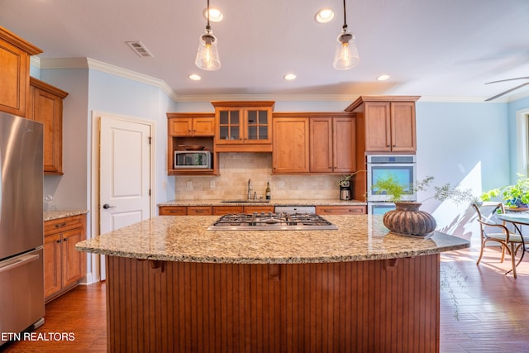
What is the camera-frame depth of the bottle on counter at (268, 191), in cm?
396.5
